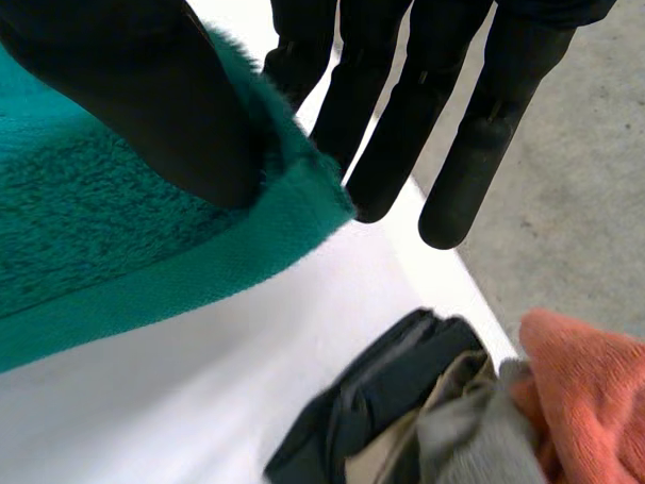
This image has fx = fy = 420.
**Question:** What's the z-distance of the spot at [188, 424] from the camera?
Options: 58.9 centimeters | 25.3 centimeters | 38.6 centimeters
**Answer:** 25.3 centimeters

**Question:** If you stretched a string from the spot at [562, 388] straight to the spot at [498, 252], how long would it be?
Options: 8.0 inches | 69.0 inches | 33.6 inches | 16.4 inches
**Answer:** 16.4 inches

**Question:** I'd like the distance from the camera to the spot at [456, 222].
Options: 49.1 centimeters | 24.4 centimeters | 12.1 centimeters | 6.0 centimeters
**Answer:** 12.1 centimeters

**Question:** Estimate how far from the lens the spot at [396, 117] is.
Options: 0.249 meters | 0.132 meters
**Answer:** 0.132 meters

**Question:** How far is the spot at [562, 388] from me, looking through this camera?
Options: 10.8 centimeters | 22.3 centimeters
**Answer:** 22.3 centimeters

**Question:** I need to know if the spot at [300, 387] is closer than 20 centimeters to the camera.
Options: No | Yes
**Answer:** No

